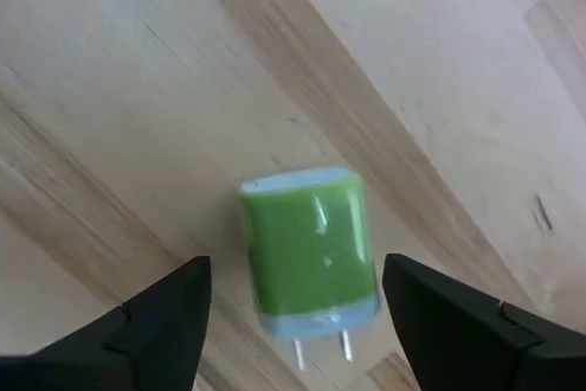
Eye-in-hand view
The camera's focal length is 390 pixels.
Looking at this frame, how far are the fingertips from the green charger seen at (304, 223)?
3.0 centimetres
